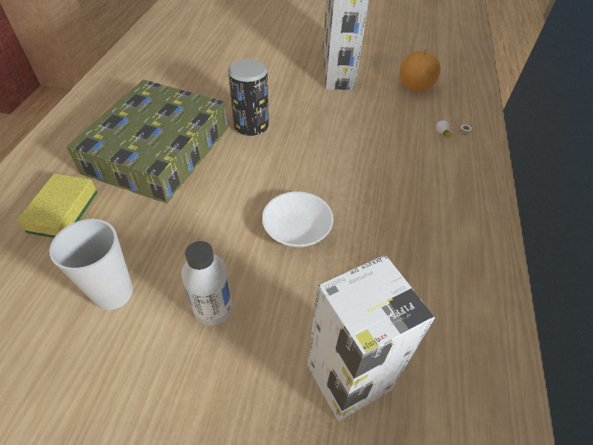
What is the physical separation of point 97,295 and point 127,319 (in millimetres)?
53

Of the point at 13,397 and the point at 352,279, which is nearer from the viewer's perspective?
the point at 352,279

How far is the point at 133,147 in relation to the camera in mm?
675

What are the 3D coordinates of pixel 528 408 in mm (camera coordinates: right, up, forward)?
(270, -217, 498)

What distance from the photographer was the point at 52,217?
620 millimetres

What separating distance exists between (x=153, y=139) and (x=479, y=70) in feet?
2.39

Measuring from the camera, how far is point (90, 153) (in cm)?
66.3

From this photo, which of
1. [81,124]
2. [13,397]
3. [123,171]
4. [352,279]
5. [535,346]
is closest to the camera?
[352,279]

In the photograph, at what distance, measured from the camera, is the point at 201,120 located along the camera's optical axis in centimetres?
72.3

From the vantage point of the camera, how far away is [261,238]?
0.65 meters

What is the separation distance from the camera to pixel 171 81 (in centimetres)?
90.1

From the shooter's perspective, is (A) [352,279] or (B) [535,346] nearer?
(A) [352,279]

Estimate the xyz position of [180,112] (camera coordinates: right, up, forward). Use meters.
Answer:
(-0.200, 0.189, 0.735)

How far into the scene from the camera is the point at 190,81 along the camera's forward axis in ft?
2.97

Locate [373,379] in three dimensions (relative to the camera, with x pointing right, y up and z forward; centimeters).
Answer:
(7.5, -15.3, 41.6)

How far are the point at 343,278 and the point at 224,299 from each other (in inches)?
7.81

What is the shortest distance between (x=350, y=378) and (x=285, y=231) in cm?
29.9

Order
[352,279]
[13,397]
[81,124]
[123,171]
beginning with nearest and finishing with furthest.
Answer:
1. [352,279]
2. [13,397]
3. [123,171]
4. [81,124]

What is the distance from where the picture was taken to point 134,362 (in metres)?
0.52

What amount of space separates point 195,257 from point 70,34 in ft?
6.16

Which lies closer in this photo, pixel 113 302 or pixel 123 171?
pixel 113 302

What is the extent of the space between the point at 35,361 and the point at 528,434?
0.58m

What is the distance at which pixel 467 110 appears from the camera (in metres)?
0.86
